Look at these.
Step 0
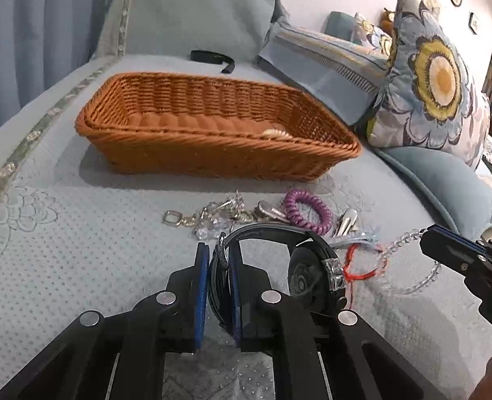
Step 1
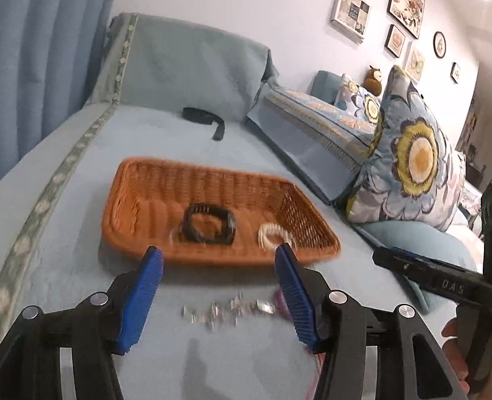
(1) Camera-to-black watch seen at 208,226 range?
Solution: 343 millimetres
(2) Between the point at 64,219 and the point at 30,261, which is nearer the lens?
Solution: the point at 30,261
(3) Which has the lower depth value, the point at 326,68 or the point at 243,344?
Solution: the point at 243,344
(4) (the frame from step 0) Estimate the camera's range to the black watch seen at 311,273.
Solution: 119 millimetres
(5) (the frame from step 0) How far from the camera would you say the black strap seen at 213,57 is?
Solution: 870 millimetres
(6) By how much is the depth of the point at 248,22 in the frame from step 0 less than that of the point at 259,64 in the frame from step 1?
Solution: 196 millimetres
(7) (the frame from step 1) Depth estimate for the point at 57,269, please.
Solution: 204 millimetres
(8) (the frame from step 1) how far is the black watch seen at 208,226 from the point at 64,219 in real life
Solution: 207 millimetres
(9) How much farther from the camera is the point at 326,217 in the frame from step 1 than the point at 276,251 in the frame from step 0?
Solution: 360 millimetres
